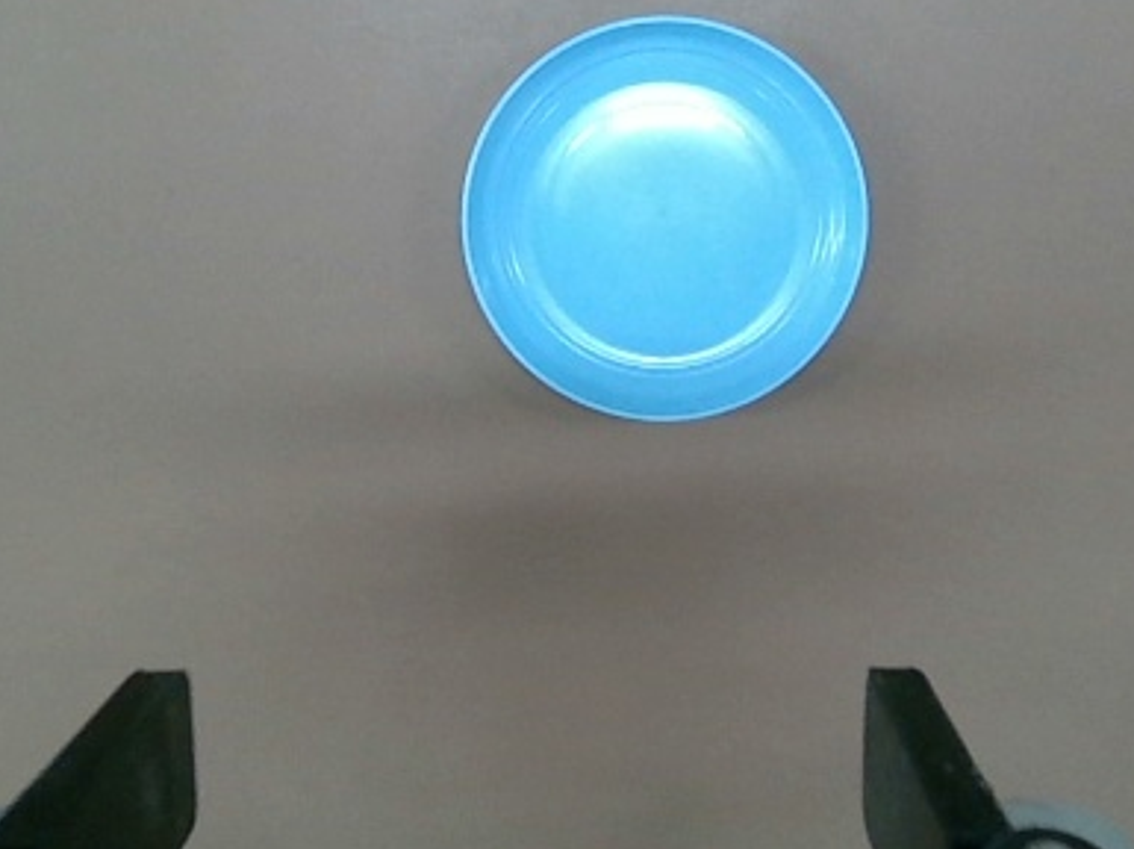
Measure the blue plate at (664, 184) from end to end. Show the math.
Actual size ≈ 19.7 cm
Edge pixels: (524, 361), (807, 77)
Size in the image = √((807 − 524)² + (361 − 77)²) = 401 px
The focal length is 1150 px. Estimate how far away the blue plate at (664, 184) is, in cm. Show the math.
Distance from the camera = focal length × actual size ÷ size in the image = 1150 × 19.7 ÷ 401 = 56.5 cm
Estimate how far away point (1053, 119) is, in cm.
57.1
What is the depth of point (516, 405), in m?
0.591
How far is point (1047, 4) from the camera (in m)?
0.565
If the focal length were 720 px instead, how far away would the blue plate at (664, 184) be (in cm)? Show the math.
Distance from the camera = focal length × actual size ÷ size in the image = 720 × 19.7 ÷ 401 = 35.4 cm
